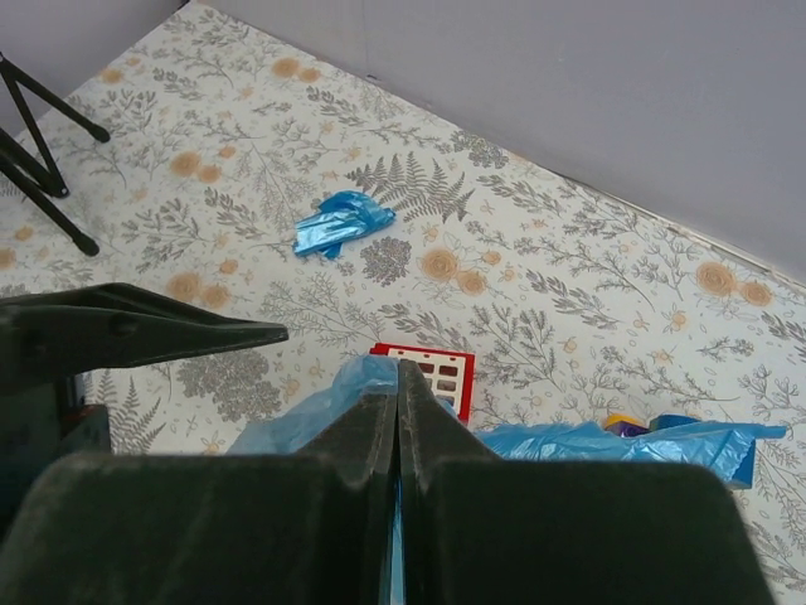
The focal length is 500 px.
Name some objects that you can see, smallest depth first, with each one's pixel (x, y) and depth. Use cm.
red and white box: [450, 374], 45.9 cm
crumpled blue plastic: [345, 216], 55.1 cm
black tripod: [37, 180], 58.5 cm

